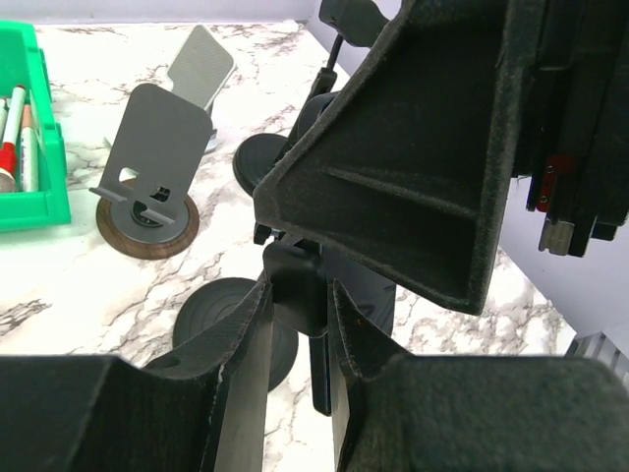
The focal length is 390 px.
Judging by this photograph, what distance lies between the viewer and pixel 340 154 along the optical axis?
10.5 cm

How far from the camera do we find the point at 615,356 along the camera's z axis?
57.8cm

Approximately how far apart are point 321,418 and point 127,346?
0.180 metres

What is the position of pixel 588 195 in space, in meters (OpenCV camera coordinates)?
(0.060, -0.010, 0.084)

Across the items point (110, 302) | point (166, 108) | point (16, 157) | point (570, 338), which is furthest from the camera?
point (570, 338)

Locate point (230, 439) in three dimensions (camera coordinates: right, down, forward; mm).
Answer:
(-17, 38, 74)

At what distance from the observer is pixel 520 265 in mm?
614

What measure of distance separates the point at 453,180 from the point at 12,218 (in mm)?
337

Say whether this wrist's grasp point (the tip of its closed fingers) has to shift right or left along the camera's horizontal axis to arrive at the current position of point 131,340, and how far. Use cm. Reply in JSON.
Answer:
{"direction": "left", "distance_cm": 14.7}

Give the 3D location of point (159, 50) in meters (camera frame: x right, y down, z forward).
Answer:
(-0.213, -0.256, 0.514)

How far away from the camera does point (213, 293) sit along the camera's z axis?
1.177 feet

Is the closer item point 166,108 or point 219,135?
point 166,108

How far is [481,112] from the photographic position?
78 millimetres

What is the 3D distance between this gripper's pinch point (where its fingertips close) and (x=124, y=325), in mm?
236

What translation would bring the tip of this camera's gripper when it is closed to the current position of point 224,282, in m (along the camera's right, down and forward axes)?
(-0.083, 0.021, 0.220)

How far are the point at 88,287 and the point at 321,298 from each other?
0.878 feet

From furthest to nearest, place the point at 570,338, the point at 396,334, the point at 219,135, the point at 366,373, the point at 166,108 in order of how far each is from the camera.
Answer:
the point at 570,338, the point at 219,135, the point at 396,334, the point at 166,108, the point at 366,373

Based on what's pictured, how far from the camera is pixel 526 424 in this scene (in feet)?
0.099

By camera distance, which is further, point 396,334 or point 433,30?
point 396,334

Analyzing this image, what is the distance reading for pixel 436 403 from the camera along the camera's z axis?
0.031 m

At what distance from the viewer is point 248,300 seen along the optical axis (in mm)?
119

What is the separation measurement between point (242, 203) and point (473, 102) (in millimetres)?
379

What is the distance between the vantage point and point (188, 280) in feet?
1.193

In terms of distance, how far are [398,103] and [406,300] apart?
1.321ft

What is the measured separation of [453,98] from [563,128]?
0.102 feet

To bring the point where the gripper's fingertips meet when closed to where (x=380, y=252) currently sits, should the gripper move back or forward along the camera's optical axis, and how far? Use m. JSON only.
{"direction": "back", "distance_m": 0.045}

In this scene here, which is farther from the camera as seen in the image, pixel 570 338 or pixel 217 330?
pixel 570 338
